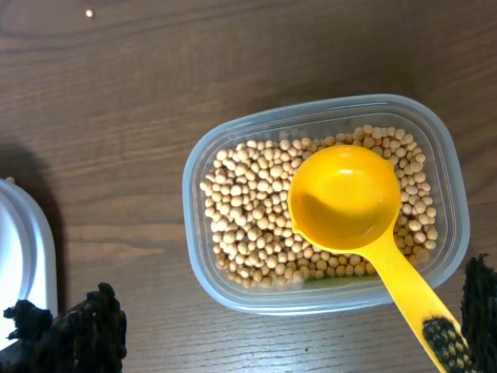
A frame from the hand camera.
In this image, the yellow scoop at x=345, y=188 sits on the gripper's right.
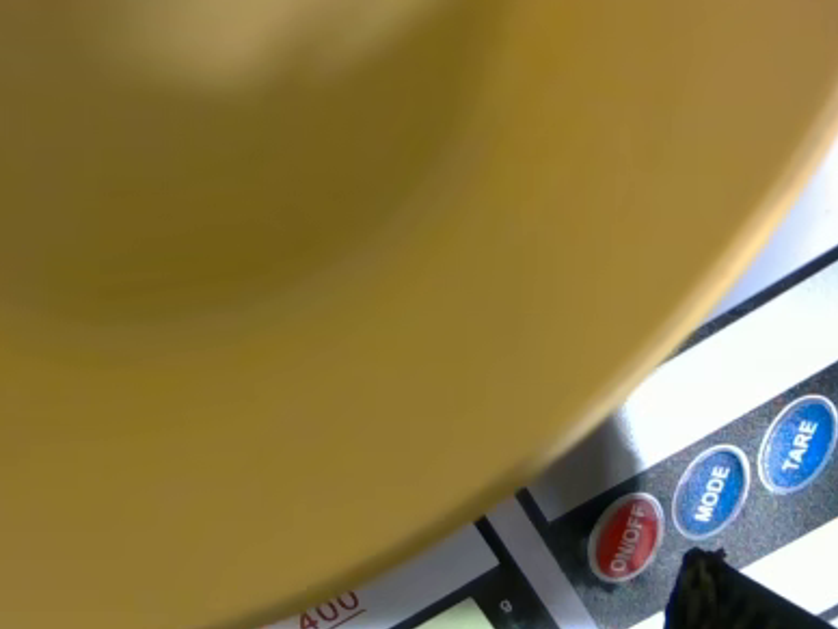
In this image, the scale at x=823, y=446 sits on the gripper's right.
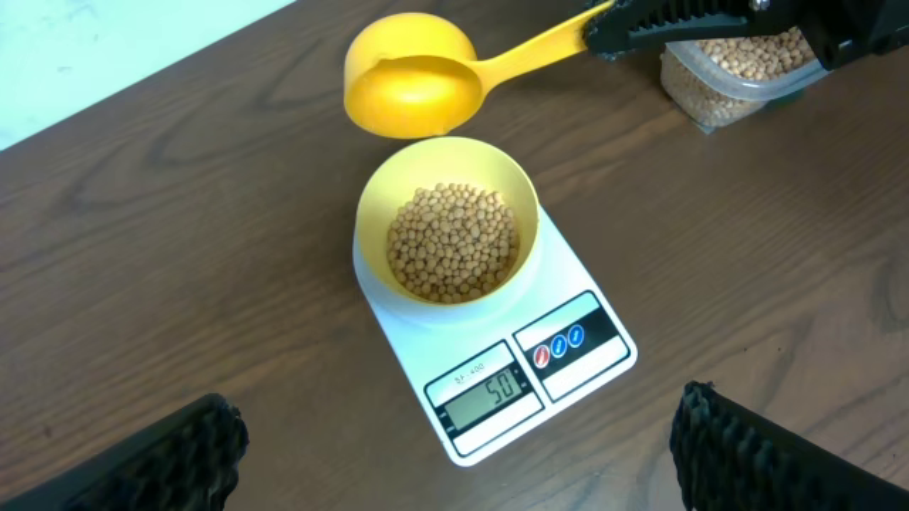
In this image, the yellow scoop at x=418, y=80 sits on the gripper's left.
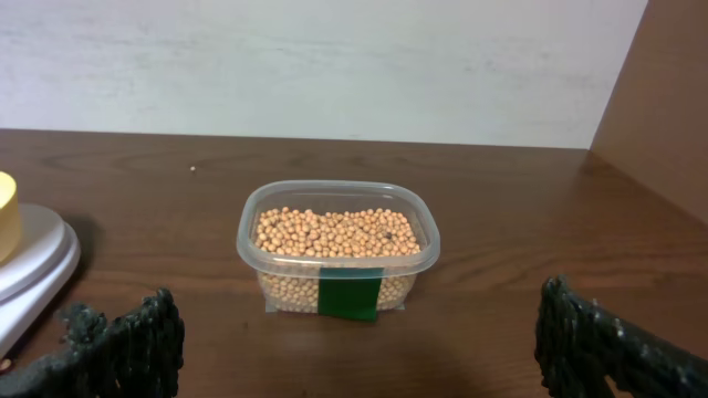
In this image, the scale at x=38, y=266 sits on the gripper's left.
